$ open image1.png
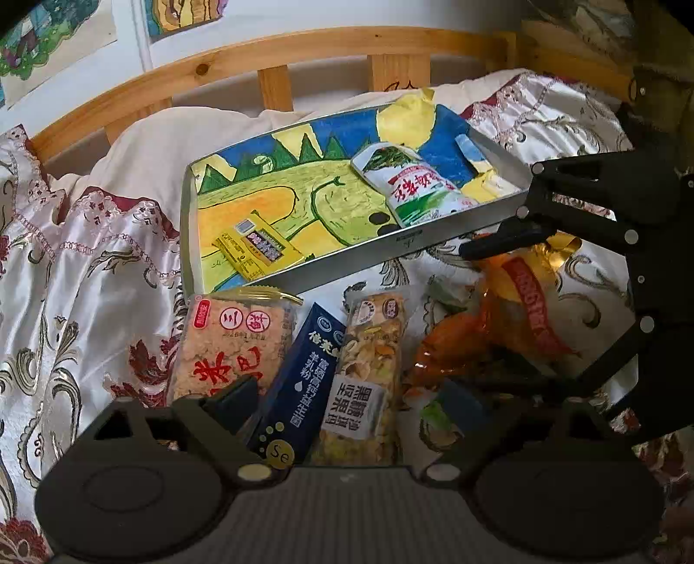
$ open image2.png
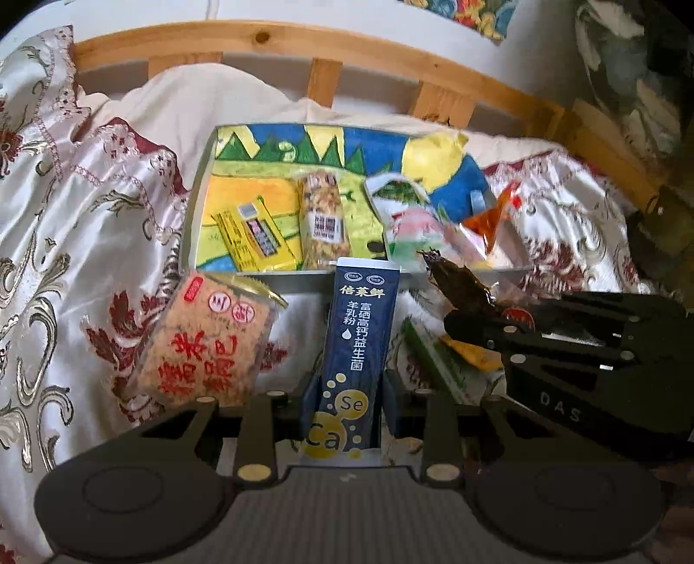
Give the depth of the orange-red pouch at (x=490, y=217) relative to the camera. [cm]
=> Around 32.6 centimeters.
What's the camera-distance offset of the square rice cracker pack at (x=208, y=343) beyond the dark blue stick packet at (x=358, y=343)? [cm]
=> Around 2.9 centimeters.
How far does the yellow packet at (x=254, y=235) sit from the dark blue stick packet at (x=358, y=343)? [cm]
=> Around 17.2 centimeters.
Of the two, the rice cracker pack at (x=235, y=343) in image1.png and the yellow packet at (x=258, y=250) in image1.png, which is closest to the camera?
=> The rice cracker pack.
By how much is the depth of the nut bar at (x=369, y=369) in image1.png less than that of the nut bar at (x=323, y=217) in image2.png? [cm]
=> 11.3 centimeters.
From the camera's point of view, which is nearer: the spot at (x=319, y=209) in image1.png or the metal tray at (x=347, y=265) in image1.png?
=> The metal tray at (x=347, y=265) in image1.png.
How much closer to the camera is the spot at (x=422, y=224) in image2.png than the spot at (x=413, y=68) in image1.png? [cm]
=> 13.5 centimeters.
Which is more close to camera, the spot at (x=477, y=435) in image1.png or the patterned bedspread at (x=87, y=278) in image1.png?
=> The spot at (x=477, y=435) in image1.png.
